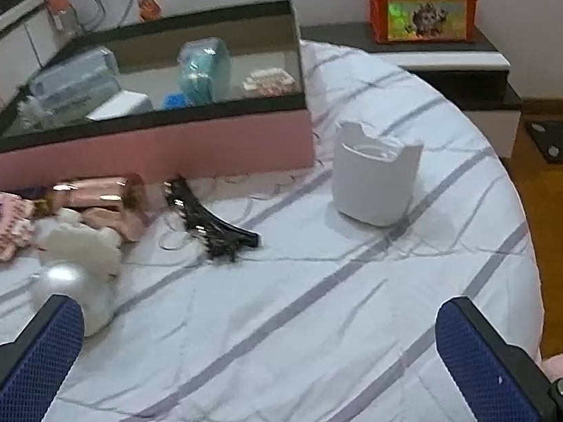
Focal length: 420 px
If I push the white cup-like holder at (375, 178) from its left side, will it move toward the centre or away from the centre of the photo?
away from the centre

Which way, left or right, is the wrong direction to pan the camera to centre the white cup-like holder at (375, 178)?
left

